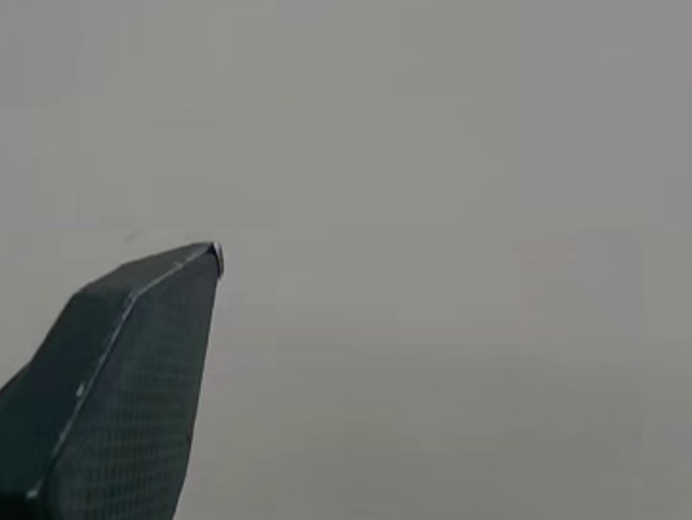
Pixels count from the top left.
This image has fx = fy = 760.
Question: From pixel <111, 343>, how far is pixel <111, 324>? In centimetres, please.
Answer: I'd say 0.2 centimetres.

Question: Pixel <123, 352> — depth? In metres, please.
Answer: Looks like 0.071 metres.

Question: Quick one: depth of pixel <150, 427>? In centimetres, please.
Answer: The camera is 7.6 centimetres from pixel <150, 427>.

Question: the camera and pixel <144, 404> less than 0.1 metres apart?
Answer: yes

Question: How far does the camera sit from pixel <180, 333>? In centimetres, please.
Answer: The camera is 8.7 centimetres from pixel <180, 333>.

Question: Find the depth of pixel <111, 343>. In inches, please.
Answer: It's 2.7 inches away.

